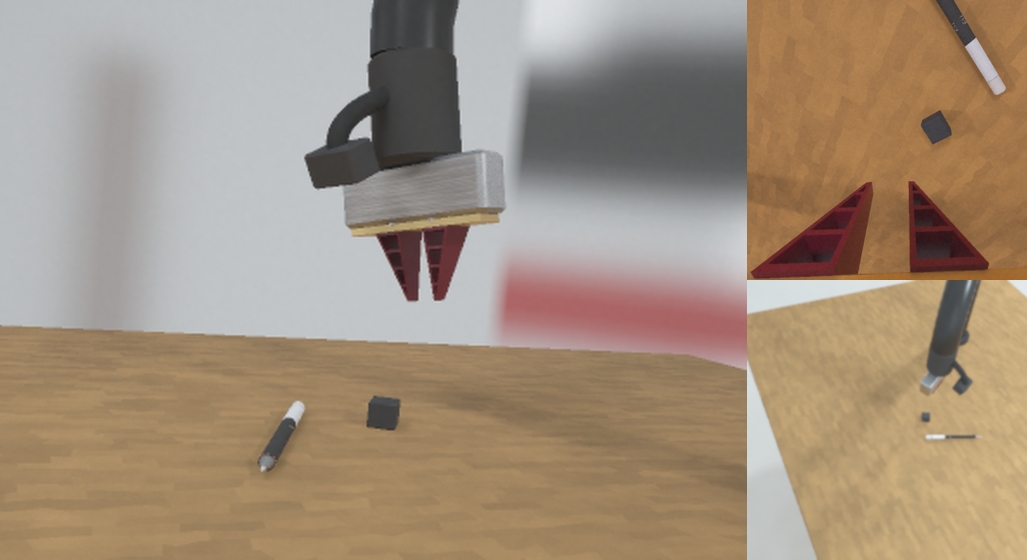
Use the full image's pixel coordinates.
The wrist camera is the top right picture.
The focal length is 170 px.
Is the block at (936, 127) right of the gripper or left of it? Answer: right
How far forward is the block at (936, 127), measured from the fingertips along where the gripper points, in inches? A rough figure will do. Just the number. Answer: 3
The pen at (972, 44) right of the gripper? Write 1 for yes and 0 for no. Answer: 1
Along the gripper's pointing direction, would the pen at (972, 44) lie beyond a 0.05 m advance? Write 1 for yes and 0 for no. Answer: 1
